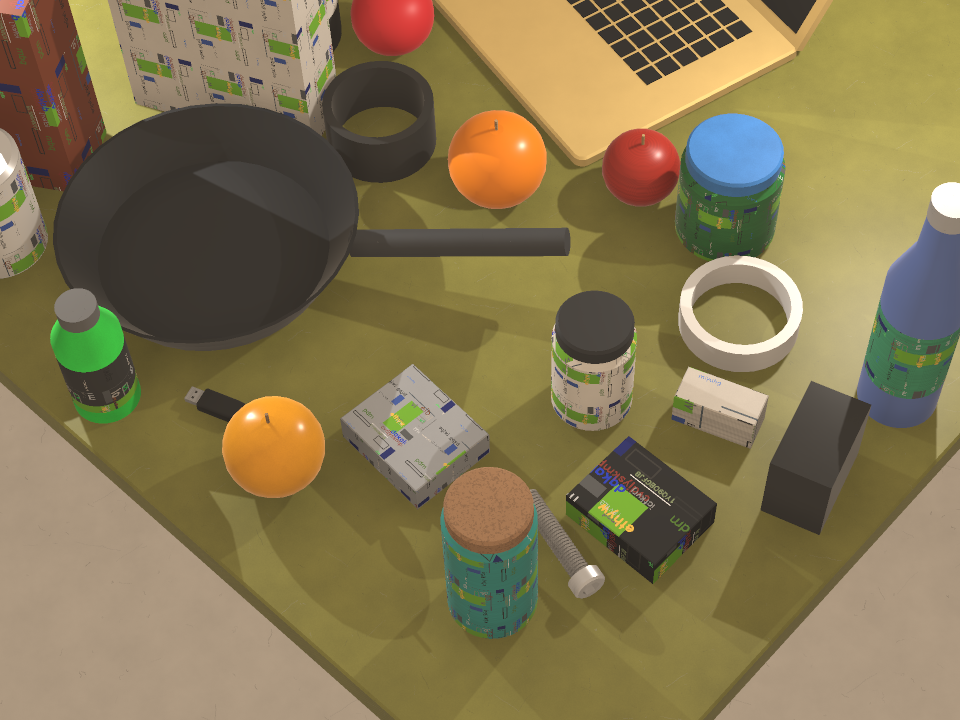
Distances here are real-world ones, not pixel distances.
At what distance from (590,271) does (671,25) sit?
0.266 m

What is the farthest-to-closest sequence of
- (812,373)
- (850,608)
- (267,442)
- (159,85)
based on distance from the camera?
(850,608) > (159,85) > (812,373) > (267,442)

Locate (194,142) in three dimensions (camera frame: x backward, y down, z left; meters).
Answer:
(-1.515, -0.180, 0.236)

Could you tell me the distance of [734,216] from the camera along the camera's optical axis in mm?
1398

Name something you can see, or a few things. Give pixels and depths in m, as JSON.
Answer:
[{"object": "bottle", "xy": [94, 358], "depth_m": 1.319}, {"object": "block", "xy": [815, 457], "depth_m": 1.276}]

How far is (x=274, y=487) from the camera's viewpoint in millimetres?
1305

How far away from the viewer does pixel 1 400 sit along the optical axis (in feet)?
7.282

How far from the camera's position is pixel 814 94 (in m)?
1.553

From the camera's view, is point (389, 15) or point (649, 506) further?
point (389, 15)

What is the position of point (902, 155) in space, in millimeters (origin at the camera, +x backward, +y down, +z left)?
(-1513, -169, -349)

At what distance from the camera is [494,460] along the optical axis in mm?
1359

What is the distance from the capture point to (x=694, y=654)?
4.156ft

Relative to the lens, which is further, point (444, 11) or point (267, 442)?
point (444, 11)

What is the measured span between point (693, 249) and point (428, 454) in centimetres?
28.4

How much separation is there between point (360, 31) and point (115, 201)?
254 millimetres

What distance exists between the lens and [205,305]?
1.440 meters

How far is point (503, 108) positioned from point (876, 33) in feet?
1.095

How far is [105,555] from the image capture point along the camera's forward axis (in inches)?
82.54
